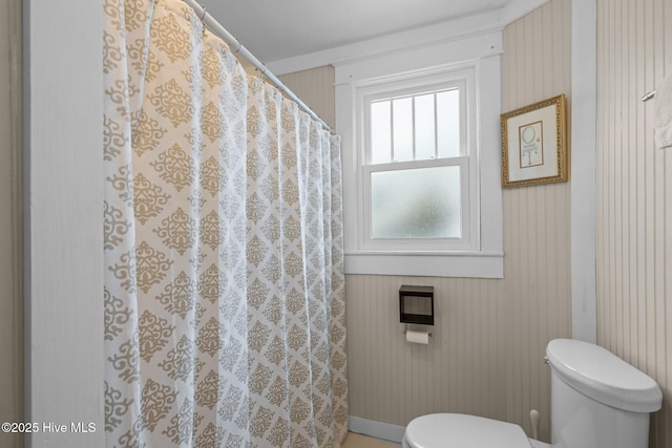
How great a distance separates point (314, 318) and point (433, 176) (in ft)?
3.48

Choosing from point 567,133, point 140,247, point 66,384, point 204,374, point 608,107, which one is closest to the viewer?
point 66,384

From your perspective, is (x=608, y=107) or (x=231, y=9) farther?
(x=231, y=9)

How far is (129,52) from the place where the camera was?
71 centimetres

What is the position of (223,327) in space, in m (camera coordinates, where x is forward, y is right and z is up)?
(0.94, -0.35, -0.32)

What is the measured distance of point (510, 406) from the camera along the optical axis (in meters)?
1.55

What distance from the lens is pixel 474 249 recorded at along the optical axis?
1674 millimetres

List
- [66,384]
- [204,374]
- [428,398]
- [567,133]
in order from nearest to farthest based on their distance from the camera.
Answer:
[66,384], [204,374], [567,133], [428,398]

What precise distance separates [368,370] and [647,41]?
6.19 feet

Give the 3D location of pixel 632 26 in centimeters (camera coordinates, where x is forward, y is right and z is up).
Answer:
(100, 98, 65)

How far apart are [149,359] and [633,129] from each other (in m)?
1.59

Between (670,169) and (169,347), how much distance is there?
141 centimetres

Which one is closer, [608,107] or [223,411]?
[223,411]

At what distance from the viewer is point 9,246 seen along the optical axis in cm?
42

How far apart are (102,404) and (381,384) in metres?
1.61

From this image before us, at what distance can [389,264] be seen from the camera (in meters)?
1.81

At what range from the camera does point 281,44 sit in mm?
1892

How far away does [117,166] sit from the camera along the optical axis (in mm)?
625

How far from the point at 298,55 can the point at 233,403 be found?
2000mm

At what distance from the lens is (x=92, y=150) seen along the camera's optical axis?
50 centimetres

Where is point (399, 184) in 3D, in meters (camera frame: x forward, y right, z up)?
(1.87, 0.39, 0.25)

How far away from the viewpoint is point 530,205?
58.9 inches

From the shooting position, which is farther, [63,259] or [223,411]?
[223,411]
